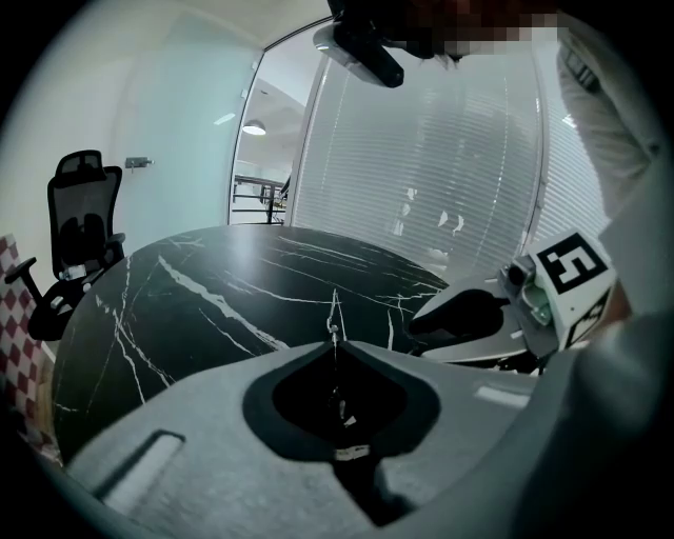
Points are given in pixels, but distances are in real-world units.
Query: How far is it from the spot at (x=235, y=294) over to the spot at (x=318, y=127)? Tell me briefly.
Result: Around 0.911 meters.
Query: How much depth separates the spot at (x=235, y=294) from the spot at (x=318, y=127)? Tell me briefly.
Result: Something like 0.480 meters.
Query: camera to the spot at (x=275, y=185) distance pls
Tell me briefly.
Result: Close to 1.936 meters.
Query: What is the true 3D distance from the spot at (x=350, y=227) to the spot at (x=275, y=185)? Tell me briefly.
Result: Estimated: 1.766 meters.
